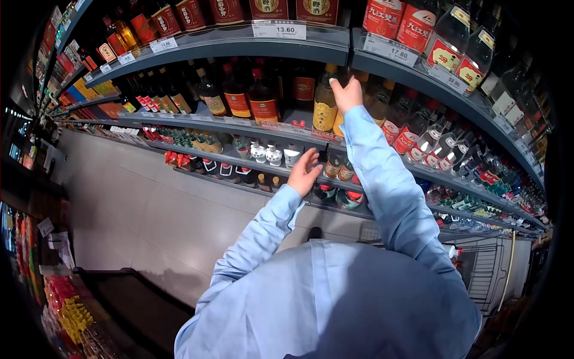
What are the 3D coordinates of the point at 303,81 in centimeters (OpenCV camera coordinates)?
(8.3, -30.7, 53.0)

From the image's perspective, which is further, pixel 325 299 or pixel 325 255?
pixel 325 255

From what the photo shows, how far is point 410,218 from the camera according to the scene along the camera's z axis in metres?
0.263

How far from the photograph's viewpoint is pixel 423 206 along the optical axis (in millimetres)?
257

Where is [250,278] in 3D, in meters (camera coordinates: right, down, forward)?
(-0.037, 0.140, 0.228)

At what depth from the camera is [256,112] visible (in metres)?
0.530

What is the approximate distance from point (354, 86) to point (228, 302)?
0.427m

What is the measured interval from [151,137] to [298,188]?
108.7 centimetres

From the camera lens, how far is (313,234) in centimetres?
124.4

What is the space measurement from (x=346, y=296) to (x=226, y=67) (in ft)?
1.868

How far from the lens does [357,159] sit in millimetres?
349

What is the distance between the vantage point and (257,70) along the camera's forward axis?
409 mm

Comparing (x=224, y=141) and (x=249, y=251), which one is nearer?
(x=249, y=251)

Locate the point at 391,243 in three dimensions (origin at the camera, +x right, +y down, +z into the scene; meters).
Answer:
(0.214, 0.122, 0.280)

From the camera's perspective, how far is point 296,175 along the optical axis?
1.349 feet

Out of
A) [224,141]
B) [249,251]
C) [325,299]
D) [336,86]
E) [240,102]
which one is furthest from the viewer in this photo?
[224,141]

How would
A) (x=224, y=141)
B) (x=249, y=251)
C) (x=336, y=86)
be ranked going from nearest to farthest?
(x=336, y=86)
(x=249, y=251)
(x=224, y=141)

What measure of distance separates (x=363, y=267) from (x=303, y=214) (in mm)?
1075

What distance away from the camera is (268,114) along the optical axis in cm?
53.9

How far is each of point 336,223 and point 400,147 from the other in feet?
3.004

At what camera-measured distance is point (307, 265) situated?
256mm

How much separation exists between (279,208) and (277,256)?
0.433 ft

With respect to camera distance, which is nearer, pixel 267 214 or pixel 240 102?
pixel 267 214
